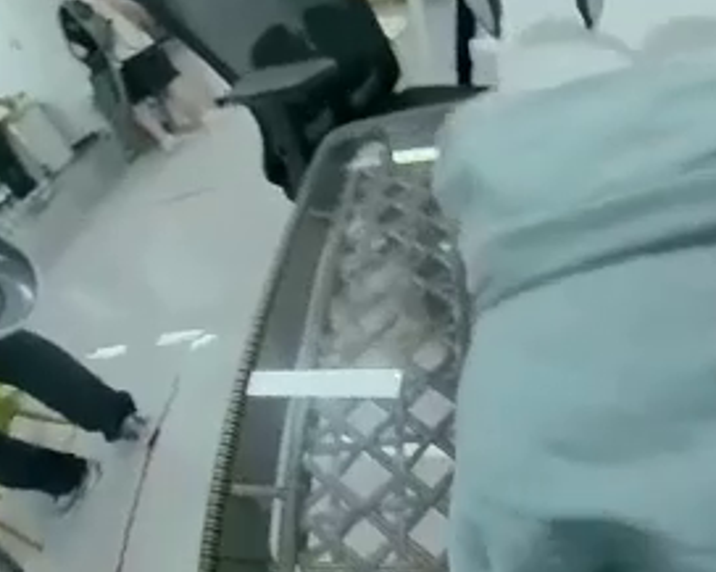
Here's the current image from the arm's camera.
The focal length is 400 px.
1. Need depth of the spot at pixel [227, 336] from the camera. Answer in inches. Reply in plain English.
The spot at pixel [227, 336] has a depth from the camera of 58.1 in.
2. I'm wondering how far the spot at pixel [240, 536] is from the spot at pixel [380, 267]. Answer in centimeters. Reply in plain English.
As the crow flies, the spot at pixel [380, 267] to the spot at pixel [240, 536] is 23.5 cm.
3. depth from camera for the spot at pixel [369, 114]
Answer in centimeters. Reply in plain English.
From where the picture was taken, the spot at pixel [369, 114] is about 109.1 cm away.
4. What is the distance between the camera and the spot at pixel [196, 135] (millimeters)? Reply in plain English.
The camera is separated from the spot at pixel [196, 135] by 3260 mm.
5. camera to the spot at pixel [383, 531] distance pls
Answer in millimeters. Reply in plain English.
The camera is separated from the spot at pixel [383, 531] by 206 mm.
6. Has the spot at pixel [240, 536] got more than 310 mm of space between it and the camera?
No
